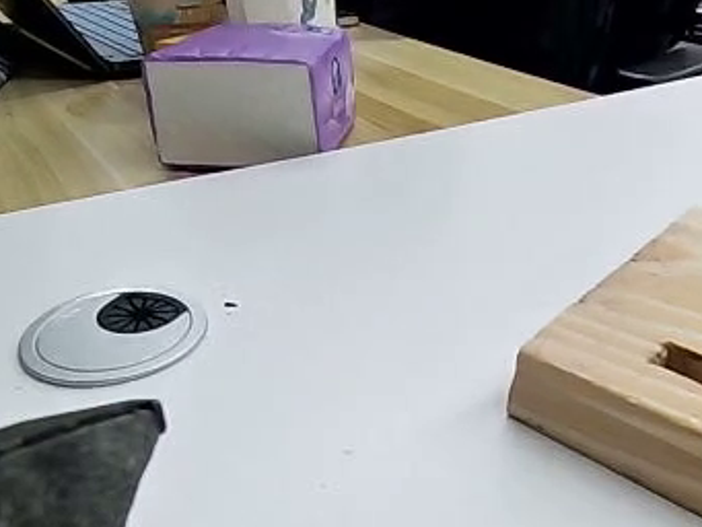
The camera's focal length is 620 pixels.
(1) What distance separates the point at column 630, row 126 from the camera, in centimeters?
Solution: 42.4 cm
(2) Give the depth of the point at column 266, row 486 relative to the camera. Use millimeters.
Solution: 167 mm
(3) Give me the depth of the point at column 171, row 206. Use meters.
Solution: 0.332 m
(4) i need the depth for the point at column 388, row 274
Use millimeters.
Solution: 265 mm
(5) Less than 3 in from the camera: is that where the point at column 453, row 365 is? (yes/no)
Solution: no
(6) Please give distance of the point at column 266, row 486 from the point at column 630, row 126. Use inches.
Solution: 14.5 in
